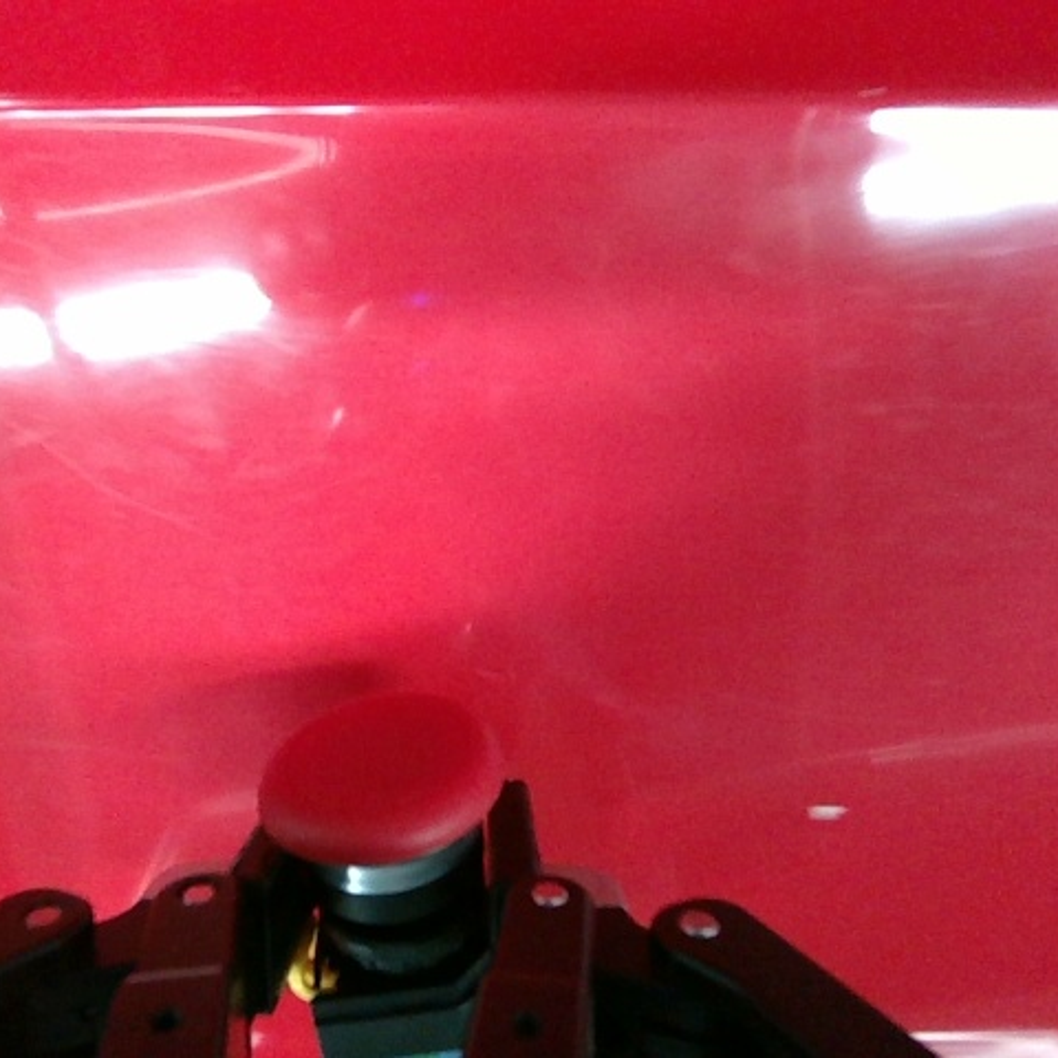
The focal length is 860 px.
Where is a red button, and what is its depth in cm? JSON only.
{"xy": [386, 776], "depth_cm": 13.0}
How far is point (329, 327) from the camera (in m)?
0.147
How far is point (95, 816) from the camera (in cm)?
17.9
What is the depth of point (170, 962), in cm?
9.8
